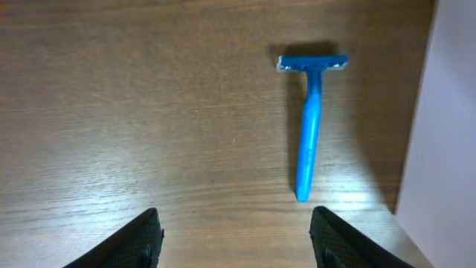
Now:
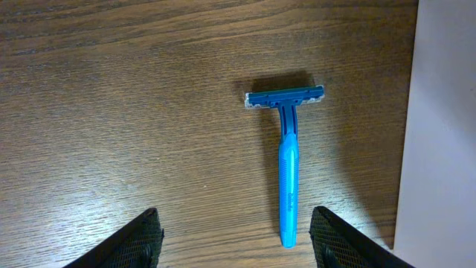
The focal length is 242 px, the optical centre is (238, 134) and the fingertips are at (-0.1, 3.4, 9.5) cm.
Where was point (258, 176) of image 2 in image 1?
[281, 134]
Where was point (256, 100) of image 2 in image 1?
[287, 62]
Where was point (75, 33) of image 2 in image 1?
out of view
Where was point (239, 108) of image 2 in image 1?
[271, 70]
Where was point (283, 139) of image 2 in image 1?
[308, 99]
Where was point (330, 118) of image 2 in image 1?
[350, 87]
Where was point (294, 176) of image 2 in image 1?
[314, 135]
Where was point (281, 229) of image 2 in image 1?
[297, 184]
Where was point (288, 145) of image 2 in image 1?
[312, 105]
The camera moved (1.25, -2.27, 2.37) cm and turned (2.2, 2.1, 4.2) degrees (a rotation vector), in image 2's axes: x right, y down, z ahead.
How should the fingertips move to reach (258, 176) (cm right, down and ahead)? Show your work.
Match in image 1: (281, 134)
Lens distortion: small
Without the rotation = (281, 134) rotated by (-2.2, -2.1, -4.2) degrees = (272, 140)
Shift in y = 140 - 176 = -36 px
Pixels from centre = 140 - 134 = 6 px
Depth = (focal length · move down - pixels from centre · move ahead) / shift = (242 · (-2.27) - 6 · 2.37) / (-36) = (-549.34 - 14.22) / (-36) = -563.56 / (-36) = 15.7 cm
Right of the camera = (x - centre x) · depth / focal length = (258 - 238) · 15.7 / 242 = 1.3 cm
Down from the camera = (y - centre y) · depth / focal length = (176 - 134) · 15.7 / 242 = 2.7 cm
From the fingertips = (right, down, depth) - fingertips = (1.3, 2.7, 15.7) - (-0.1, 3.4, 9.5) = (1.4, -0.7, 6.2) cm
Between the fingers? no
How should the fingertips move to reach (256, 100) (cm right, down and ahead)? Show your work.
Match in image 1: (287, 62)
Lens distortion: small
Without the rotation = (287, 62) rotated by (-2.2, -2.1, -4.2) degrees = (272, 69)
Shift in y = 69 - 100 = -31 px
Pixels from centre = 69 - 134 = -65 px
Depth = (focal length · move down - pixels from centre · move ahead) / shift = (242 · (-2.27) - (-65) · 2.37) / (-31) = (-549.34 - (-154.05)) / (-31) = -395.29 / (-31) = 12.8 cm
Right of the camera = (x - centre x) · depth / focal length = (256 - 238) · 12.8 / 242 = 1.0 cm
Down from the camera = (y - centre y) · depth / focal length = (100 - 134) · 12.8 / 242 = -1.8 cm
From the fingertips = (right, down, depth) - fingertips = (1.0, -1.8, 12.8) - (-0.1, 3.4, 9.5) = (1.1, -5.2, 3.3) cm
Between the fingers? no
